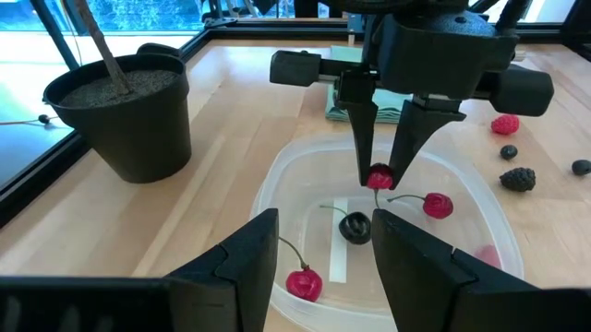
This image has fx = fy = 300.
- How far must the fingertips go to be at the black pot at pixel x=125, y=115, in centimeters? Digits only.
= 20.9
